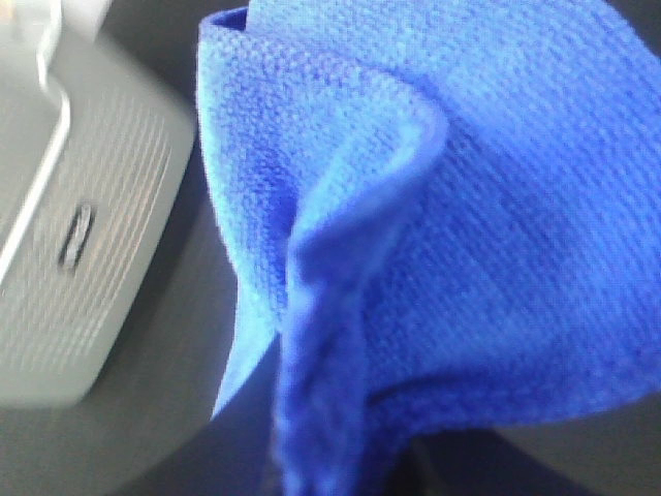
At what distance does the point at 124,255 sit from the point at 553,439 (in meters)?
0.39

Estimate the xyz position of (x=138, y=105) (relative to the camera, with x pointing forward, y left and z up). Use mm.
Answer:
(460, 170, 110)

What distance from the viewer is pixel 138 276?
0.52 m

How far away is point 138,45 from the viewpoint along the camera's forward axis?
0.63 metres

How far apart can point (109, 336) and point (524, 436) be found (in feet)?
1.27

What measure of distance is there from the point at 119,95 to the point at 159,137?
5.7 centimetres

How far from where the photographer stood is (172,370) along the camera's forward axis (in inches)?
19.11

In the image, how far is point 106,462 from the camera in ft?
1.62

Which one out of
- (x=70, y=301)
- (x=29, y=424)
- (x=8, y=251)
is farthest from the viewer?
(x=29, y=424)

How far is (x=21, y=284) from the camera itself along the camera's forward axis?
1.360 ft

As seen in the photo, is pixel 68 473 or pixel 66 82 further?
pixel 68 473

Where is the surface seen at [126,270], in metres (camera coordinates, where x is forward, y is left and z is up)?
(0.500, 0.196, -0.038)

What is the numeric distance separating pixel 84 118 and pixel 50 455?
35.0cm

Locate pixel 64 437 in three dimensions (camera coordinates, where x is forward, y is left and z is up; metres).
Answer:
(0.529, 0.270, -0.210)

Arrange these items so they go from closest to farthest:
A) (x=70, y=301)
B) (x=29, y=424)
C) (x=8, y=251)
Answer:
1. (x=8, y=251)
2. (x=70, y=301)
3. (x=29, y=424)

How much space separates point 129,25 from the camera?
65.2cm

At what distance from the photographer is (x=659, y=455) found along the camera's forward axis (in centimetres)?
32.4

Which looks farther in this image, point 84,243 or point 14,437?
point 14,437

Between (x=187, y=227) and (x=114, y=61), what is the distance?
6.57 inches

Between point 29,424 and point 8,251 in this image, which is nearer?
point 8,251

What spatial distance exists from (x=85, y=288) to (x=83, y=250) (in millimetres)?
39

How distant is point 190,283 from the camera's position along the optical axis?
1.649 ft

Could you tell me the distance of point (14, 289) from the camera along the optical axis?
0.41 metres
